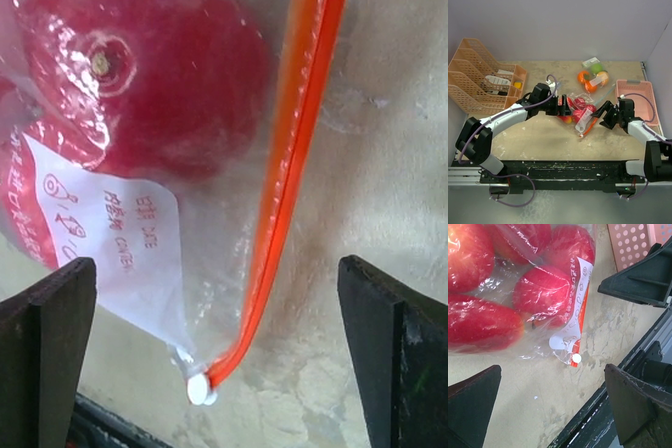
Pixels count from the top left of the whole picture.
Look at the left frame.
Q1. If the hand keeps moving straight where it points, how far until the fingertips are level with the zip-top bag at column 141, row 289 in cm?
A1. 1.7 cm

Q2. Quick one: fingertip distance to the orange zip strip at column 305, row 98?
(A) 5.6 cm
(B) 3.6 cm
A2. (A)

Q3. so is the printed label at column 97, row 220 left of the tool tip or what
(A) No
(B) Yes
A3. (B)

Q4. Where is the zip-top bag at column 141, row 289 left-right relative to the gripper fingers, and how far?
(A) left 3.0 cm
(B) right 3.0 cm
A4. (A)

